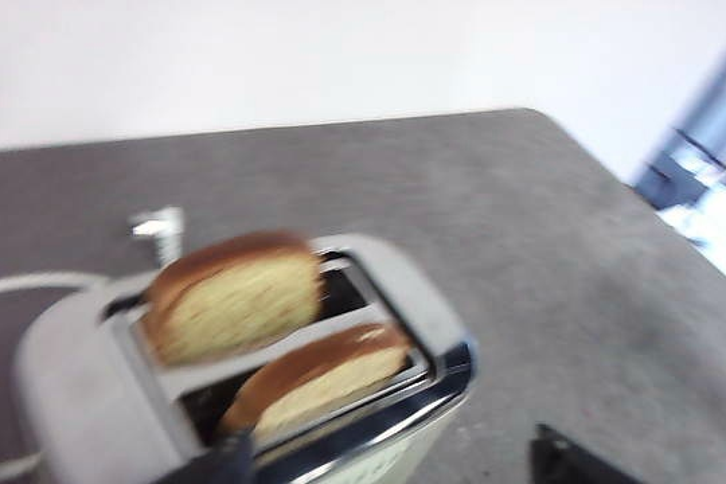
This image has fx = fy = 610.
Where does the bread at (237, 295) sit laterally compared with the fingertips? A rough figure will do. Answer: Looks like 9cm left.
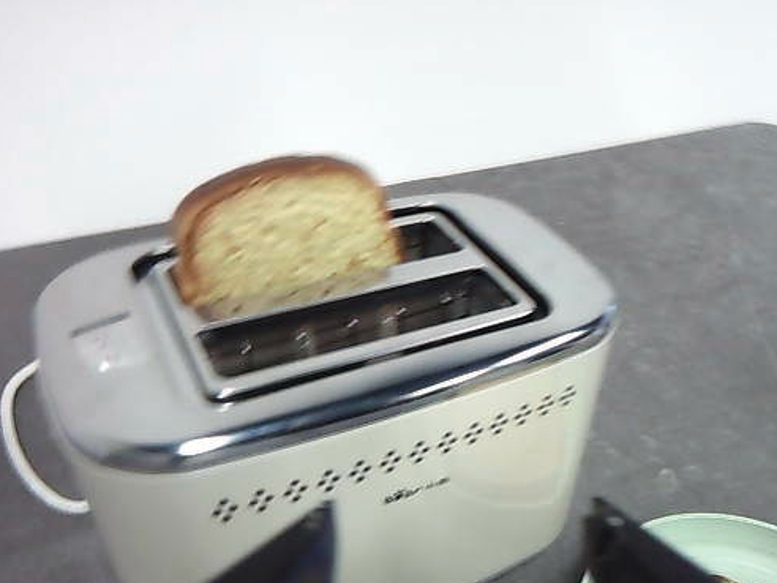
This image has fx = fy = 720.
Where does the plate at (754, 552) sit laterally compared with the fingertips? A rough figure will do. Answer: Looks like 18cm right.
